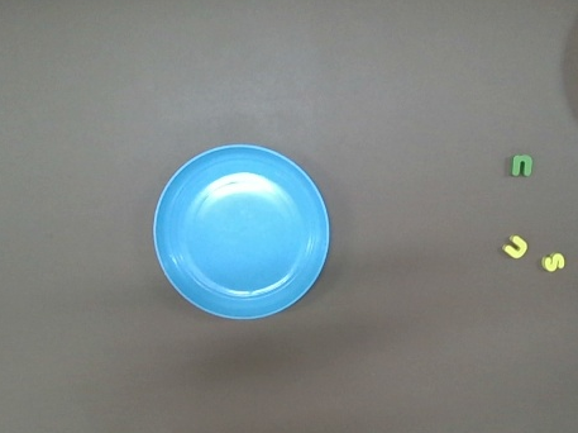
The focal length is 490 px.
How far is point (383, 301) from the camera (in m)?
0.606
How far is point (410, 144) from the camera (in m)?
0.570
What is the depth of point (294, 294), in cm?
57.6
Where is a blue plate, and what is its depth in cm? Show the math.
Position in the image: (242, 231)
Endpoints: (153, 232), (329, 232)
Apparent span = 329 - 153 = 176 px
True span: about 19.8 cm
Distance = focal length * true span / apparent span = 490 * 19.8 / 176 = 55.1 cm
